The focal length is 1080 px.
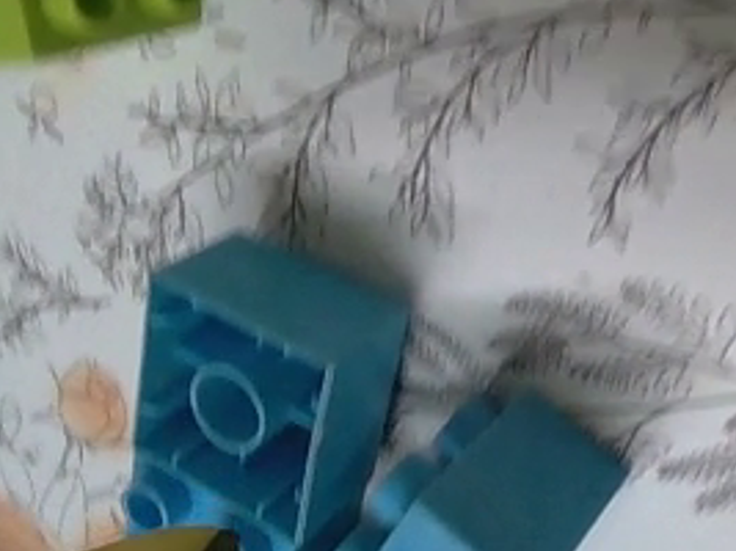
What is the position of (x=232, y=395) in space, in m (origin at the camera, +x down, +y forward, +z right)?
(0.017, 0.165, -0.019)

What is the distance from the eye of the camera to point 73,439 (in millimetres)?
222

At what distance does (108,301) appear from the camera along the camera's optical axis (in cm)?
20.3

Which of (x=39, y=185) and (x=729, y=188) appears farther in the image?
(x=39, y=185)

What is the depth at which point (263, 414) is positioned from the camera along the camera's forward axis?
156 millimetres

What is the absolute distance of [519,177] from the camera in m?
0.146

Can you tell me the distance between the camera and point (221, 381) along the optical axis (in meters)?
0.164

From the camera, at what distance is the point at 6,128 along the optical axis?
20.2 centimetres

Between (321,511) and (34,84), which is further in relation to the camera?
(34,84)

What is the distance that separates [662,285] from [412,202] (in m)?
0.039

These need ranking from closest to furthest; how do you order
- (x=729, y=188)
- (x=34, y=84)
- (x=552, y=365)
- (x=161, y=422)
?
1. (x=729, y=188)
2. (x=552, y=365)
3. (x=161, y=422)
4. (x=34, y=84)

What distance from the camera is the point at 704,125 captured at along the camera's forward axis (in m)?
0.128

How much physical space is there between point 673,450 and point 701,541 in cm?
1.4

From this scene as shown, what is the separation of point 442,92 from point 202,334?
0.049 metres

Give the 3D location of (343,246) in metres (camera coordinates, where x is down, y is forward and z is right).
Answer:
(-0.005, 0.168, -0.003)

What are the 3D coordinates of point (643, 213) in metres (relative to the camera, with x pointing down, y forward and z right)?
(-0.008, 0.137, 0.036)

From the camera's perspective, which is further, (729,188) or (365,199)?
(365,199)

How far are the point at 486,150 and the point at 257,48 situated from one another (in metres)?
0.040

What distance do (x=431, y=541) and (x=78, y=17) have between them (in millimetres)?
79

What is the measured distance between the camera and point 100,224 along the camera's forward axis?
0.646 ft

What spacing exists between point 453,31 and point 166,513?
8.5 centimetres

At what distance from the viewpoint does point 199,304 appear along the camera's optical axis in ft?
0.513

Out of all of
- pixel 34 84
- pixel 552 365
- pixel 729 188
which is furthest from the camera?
pixel 34 84
